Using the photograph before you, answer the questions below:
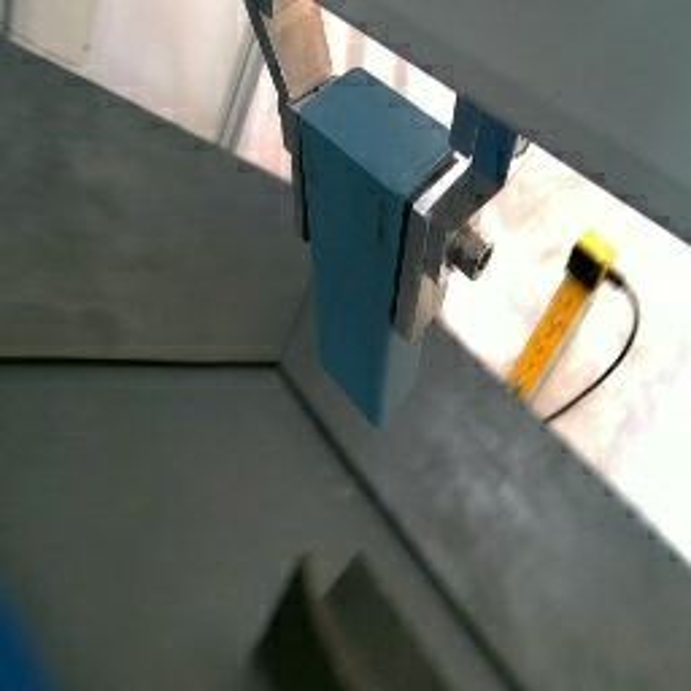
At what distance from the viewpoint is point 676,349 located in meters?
0.51

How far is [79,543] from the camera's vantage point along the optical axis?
277 mm

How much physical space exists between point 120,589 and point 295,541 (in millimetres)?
154

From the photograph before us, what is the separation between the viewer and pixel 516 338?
0.64 m

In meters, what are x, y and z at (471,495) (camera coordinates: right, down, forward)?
(0.153, 0.126, 0.481)

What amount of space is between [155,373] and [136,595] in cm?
20.4

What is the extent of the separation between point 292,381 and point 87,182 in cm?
29.3

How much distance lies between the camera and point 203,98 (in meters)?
0.93

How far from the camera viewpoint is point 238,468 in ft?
1.35

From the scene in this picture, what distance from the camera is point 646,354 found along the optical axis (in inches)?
20.88

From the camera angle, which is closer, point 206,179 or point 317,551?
point 317,551

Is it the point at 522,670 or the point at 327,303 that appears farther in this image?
the point at 522,670

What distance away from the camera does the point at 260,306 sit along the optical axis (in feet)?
1.85

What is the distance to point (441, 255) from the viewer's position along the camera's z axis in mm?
117

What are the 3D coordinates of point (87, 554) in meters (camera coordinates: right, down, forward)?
(-0.164, 0.102, 0.275)

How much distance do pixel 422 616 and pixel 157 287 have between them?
14.54 inches

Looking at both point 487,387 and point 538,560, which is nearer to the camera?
point 538,560

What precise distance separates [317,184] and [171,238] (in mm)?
377

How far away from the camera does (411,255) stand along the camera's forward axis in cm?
12.1

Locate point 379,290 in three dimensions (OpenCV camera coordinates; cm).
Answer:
(1.4, -1.5, 14.1)

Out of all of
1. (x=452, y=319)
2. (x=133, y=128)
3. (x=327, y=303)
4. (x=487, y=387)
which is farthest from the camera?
(x=452, y=319)

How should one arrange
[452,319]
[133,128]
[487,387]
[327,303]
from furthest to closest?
[452,319] > [487,387] > [133,128] > [327,303]

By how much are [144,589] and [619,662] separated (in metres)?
0.43
